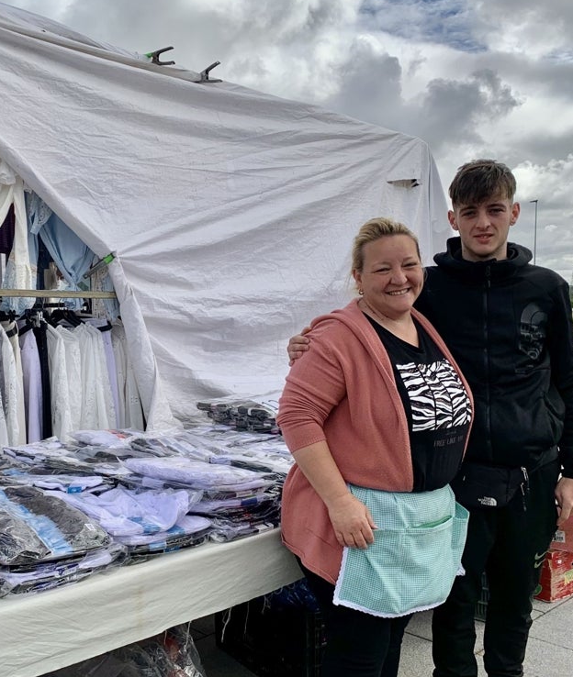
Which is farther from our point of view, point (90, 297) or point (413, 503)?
point (90, 297)

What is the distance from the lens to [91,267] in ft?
10.4

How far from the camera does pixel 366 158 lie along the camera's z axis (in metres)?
4.03

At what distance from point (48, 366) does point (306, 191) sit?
1.64m

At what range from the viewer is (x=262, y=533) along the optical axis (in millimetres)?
1922

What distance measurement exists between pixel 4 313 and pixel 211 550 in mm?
1783

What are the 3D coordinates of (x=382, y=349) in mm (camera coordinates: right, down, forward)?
(224, 27, 1621)

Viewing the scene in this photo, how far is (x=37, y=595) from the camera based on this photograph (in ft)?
4.93

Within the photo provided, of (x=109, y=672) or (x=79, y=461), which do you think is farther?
(x=79, y=461)

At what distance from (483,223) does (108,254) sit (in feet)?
5.73

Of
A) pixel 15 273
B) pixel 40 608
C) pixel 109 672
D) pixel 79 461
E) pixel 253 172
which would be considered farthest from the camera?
pixel 253 172

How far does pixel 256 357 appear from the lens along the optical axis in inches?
142

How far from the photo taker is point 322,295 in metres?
3.87

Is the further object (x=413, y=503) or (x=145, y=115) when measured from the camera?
(x=145, y=115)

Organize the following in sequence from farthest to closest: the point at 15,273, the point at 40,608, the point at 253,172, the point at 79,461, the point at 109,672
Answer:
the point at 253,172 > the point at 15,273 > the point at 79,461 > the point at 109,672 > the point at 40,608

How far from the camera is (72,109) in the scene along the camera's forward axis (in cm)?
295

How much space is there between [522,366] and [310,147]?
2258 millimetres

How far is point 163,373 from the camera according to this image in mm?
3235

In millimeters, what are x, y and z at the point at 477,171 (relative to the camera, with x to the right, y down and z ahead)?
(524, -461, 1900)

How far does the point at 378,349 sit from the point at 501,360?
461 mm

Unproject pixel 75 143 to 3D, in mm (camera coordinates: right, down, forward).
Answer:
(-900, -834, 2958)

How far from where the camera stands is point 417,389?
1628mm

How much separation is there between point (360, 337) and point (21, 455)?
1.37m
